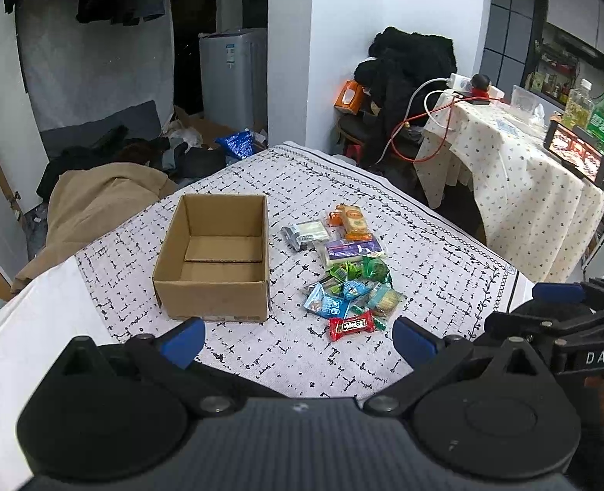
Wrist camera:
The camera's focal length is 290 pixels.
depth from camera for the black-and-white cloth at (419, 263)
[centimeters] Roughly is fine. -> Around 51cm.
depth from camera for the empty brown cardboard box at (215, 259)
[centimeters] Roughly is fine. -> Around 48cm.
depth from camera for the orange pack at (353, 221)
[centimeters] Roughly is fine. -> Around 51cm.
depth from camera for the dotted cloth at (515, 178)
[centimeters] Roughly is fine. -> Around 43cm.
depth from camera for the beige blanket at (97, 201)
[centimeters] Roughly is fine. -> Around 66cm.
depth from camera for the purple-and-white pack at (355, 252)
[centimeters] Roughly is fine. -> Around 49cm.
